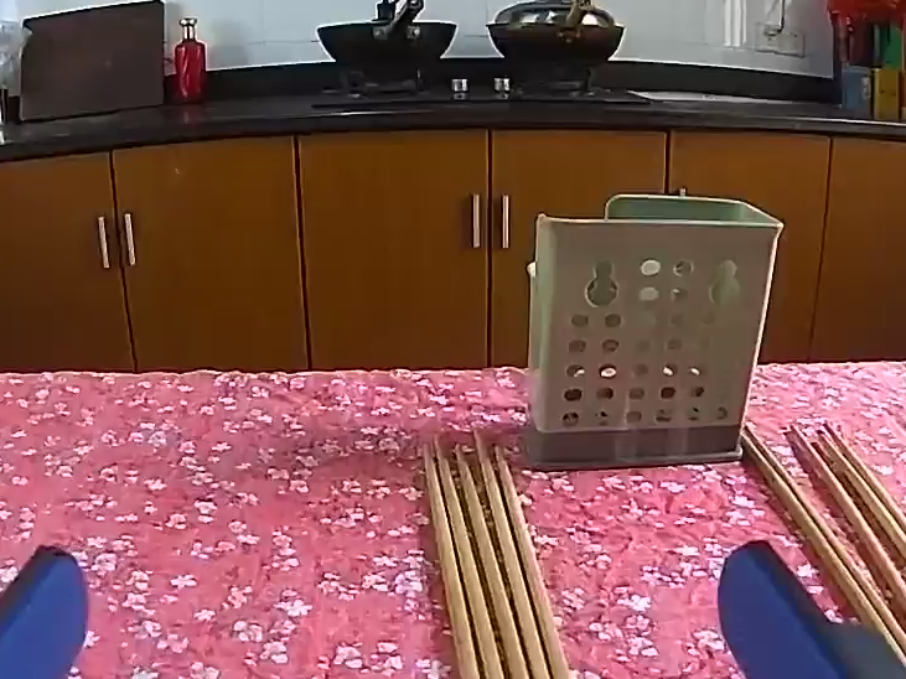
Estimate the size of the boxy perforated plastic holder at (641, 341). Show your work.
True size ≈ 16.2 cm
Edges: (650, 466), (658, 194)
Size in pixels = √((658 - 650)² + (466 - 194)²) = 272 px
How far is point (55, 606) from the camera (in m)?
0.097
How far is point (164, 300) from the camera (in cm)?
156.9
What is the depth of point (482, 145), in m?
1.497
